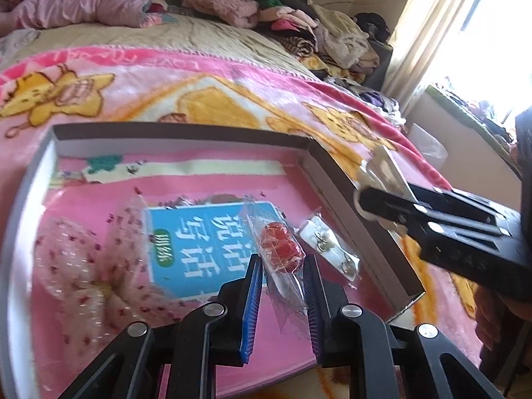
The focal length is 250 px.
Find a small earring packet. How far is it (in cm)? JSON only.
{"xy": [333, 249], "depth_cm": 21.3}
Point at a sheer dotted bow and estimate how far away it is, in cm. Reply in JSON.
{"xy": [78, 265], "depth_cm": 10.5}
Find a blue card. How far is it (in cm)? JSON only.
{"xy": [196, 245], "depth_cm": 17.8}
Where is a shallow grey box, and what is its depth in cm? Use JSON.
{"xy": [184, 133], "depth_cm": 23.3}
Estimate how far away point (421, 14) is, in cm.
118.8
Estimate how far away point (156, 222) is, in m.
0.178
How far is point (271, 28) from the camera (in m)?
1.310
